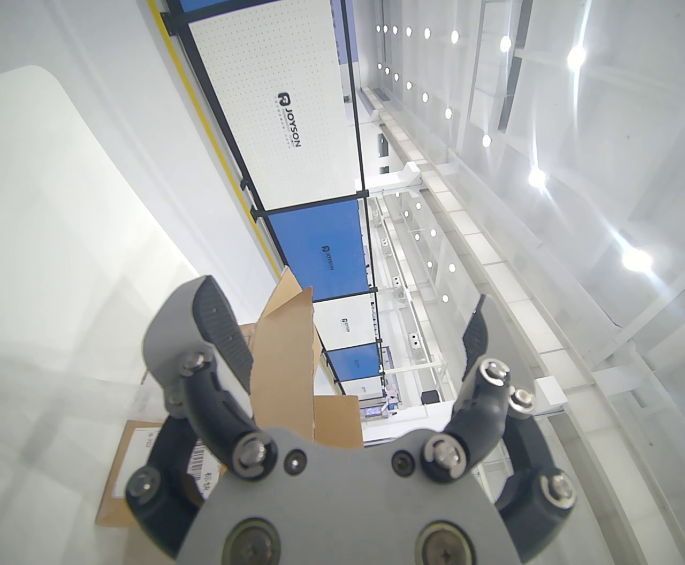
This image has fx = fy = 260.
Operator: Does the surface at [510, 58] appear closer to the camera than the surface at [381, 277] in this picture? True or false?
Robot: True
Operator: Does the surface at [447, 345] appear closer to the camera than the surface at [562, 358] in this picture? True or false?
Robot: False
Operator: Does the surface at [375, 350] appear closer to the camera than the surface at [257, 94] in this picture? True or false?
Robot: False
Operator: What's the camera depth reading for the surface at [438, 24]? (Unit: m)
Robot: 5.84 m
